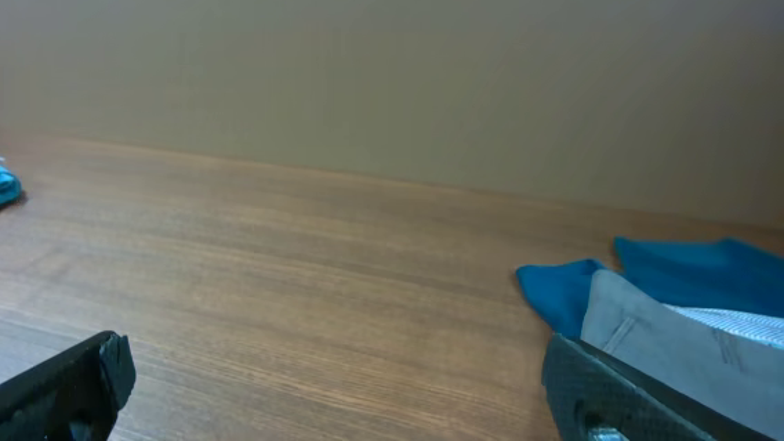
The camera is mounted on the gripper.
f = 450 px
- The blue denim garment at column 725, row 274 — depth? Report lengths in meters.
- It's 0.435 m away.
